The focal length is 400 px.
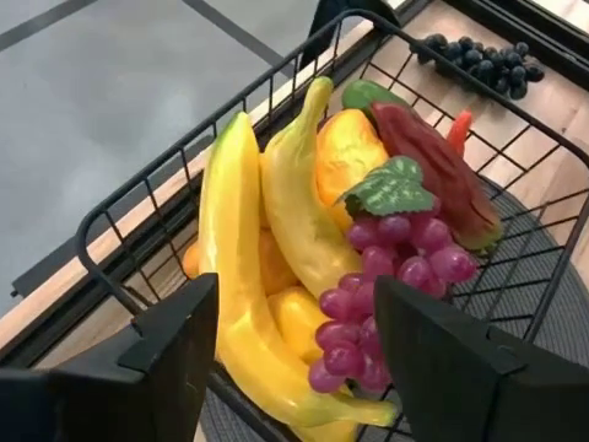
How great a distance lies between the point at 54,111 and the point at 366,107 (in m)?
1.356

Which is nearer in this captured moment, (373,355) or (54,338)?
(373,355)

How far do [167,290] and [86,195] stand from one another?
105.3 cm

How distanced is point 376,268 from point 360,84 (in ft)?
0.588

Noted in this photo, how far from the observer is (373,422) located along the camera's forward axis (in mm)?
213

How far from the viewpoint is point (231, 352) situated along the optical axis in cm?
22.6

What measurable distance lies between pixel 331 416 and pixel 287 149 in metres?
0.153

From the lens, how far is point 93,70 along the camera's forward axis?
55.52 inches

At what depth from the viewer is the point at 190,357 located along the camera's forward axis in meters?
0.077

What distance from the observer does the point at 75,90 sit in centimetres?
135.9

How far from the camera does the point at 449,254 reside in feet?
0.694

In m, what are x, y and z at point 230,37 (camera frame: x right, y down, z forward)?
(-0.264, -0.749, 1.609)

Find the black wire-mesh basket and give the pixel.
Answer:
(541, 227)

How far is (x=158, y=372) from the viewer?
0.199 ft

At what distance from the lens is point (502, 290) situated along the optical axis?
0.326 m

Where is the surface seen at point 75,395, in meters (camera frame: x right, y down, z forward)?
(-0.022, 0.017, 0.038)

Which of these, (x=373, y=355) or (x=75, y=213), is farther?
(x=75, y=213)

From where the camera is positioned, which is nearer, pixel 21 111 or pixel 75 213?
pixel 75 213
